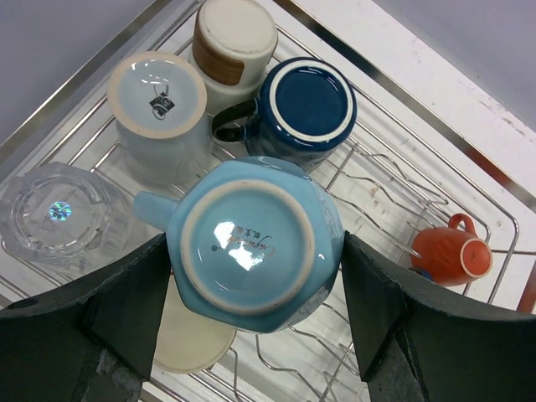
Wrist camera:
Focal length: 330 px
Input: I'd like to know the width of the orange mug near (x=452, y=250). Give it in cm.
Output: Around 6.2 cm, I'd say.
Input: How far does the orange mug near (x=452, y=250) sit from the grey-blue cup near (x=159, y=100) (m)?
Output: ~0.291 m
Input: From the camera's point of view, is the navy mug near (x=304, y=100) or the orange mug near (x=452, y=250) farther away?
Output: The orange mug, it's more distant.
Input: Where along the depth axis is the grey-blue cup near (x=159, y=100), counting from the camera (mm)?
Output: Roughly 228 mm.
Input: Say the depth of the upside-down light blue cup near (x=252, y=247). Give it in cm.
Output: That's 11.8 cm.
